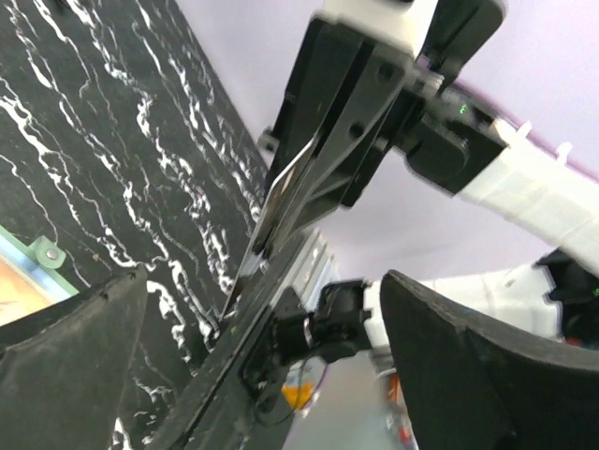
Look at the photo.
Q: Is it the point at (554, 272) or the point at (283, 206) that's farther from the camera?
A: point at (554, 272)
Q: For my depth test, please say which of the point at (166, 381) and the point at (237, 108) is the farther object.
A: point at (237, 108)
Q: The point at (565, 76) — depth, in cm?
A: 59.4
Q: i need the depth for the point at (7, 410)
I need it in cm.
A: 6.7
